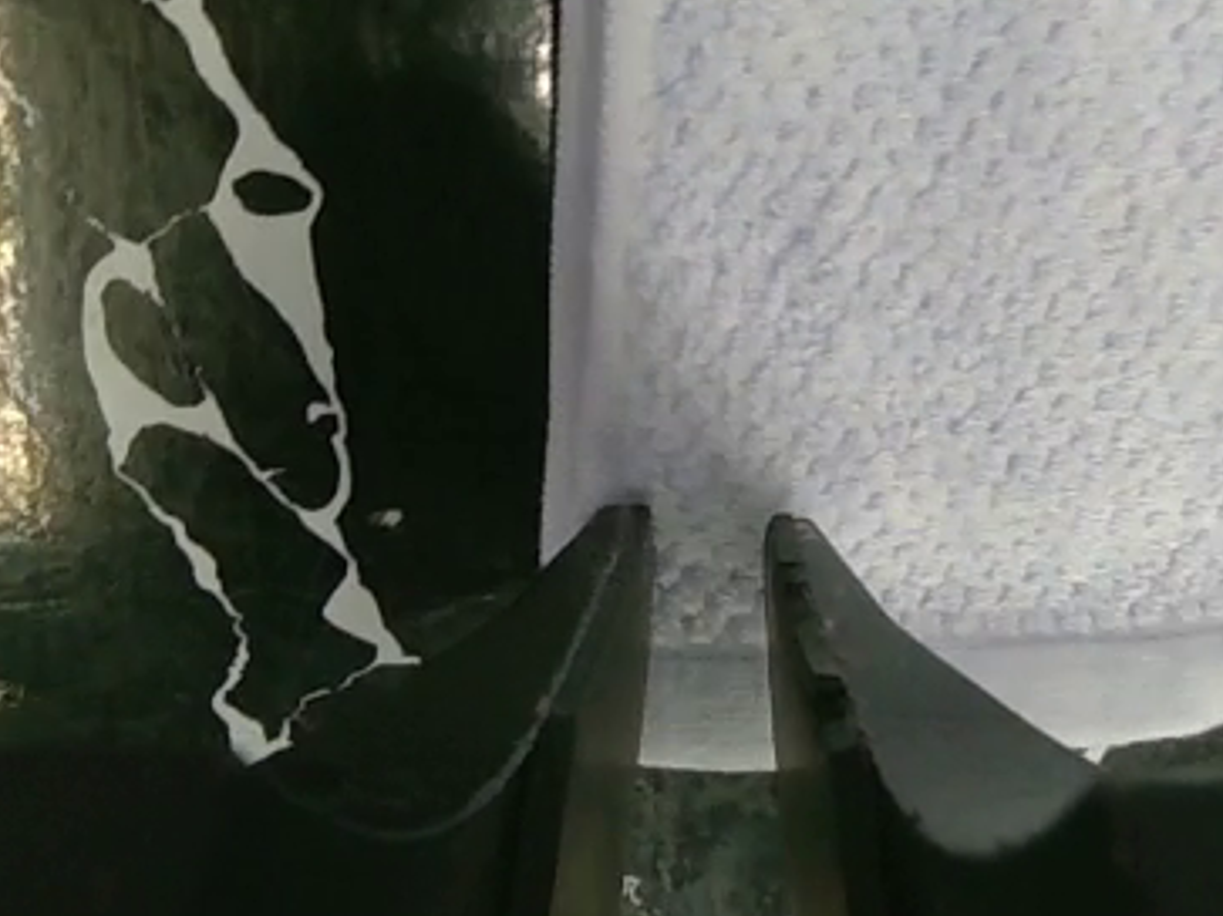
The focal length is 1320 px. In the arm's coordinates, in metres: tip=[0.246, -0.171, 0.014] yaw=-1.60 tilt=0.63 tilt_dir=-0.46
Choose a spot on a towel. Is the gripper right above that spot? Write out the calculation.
Towel: pixel (1170, 170)
Where the gripper would land: (689, 542)
Error right in the image ~ 0.058 m
Error up in the image ~ 0.043 m
Image right, in the arm's axes = (cos(yaw), sin(yaw)) = (cos(-1.60), sin(-1.60)) = (-0.029, -1.000)
Image up, in the arm's axes = (-sin(yaw), cos(yaw)) = (1.000, -0.029)
Move = error right * image right + error up * image up = 0.058 * (-0.029, -1.000) + 0.043 * (1.000, -0.029) = (0.041, -0.059) m
Goal = tip + move = (0.246, -0.171) + (0.041, -0.059) = (0.287, -0.230) m
Distance to move = sqrt(0.041**2 + (-0.059)**2) = 0.072 m
Lined up (within 0.02 m)? 0.072 >= 0.02, so no
